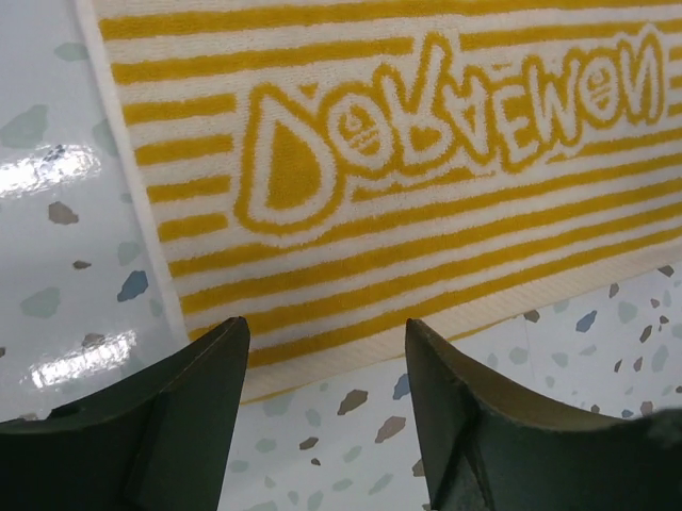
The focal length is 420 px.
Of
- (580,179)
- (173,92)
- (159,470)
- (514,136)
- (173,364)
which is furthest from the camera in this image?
(580,179)

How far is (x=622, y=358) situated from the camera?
0.953 ft

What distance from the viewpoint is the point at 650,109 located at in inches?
9.82

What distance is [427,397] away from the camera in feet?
0.361

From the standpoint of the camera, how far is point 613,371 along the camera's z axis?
28.9 centimetres

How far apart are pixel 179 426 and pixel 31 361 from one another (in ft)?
0.425

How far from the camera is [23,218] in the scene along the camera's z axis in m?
0.163

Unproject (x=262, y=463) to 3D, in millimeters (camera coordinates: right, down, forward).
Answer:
(-44, 105, 212)

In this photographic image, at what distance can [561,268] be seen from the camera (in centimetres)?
24.9

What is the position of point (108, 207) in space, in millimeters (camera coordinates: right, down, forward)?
(-100, -22, 172)

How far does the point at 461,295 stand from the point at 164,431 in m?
0.178

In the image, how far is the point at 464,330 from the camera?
23.6 centimetres

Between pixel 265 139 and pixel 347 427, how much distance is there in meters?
0.155

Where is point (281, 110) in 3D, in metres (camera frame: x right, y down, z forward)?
(-0.029, -0.065, 0.182)

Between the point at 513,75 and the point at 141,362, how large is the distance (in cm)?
23.1

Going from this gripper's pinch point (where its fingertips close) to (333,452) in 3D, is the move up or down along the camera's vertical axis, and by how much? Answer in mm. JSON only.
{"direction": "down", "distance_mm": 81}

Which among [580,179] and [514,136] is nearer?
[514,136]

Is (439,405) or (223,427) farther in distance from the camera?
(223,427)

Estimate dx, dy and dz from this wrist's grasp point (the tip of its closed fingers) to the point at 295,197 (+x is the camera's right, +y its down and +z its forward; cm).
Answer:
(-1.6, -5.2, 4.1)

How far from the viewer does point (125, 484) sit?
6.5 centimetres

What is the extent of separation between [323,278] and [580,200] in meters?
0.162

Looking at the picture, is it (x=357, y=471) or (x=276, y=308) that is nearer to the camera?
(x=276, y=308)

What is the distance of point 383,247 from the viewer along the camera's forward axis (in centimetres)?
20.6

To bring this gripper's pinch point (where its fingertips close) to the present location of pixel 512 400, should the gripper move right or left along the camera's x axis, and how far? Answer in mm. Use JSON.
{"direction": "right", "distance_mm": 39}

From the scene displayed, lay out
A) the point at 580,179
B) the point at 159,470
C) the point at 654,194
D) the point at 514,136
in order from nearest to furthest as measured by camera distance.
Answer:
the point at 159,470, the point at 514,136, the point at 580,179, the point at 654,194

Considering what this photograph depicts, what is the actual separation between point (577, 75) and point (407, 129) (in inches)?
4.28

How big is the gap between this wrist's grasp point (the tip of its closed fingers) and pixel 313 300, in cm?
5.2
